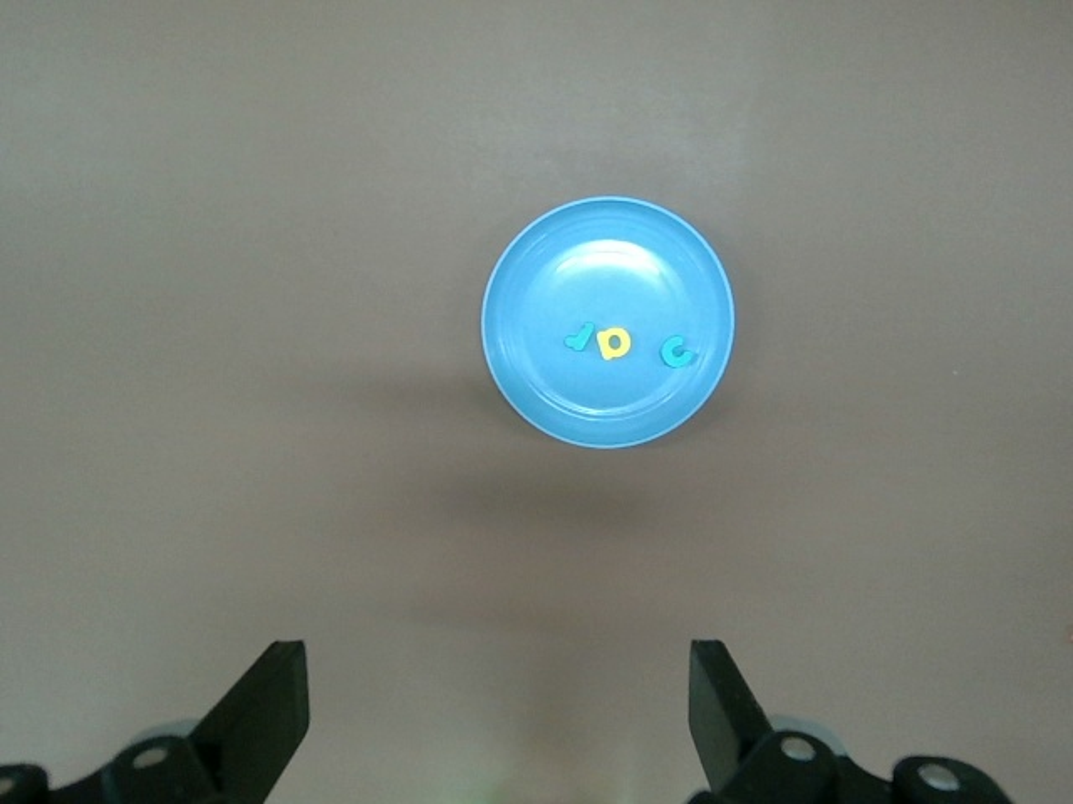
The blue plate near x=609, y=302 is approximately 19.8 cm in width.
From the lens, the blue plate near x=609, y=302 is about 52.5 cm away.
